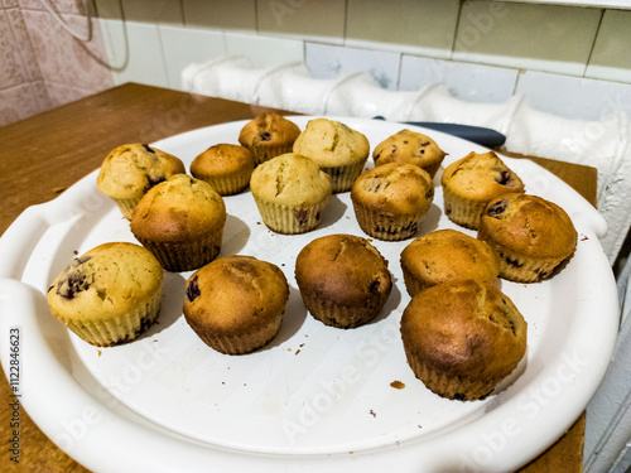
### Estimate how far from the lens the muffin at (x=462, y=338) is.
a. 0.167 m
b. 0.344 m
b.

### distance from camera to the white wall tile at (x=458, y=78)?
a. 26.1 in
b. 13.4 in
a.

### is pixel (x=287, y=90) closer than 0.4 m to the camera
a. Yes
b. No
b.

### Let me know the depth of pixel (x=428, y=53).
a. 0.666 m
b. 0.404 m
a.

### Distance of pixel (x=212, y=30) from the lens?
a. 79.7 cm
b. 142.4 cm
a.

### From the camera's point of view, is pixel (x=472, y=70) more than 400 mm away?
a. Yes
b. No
a.

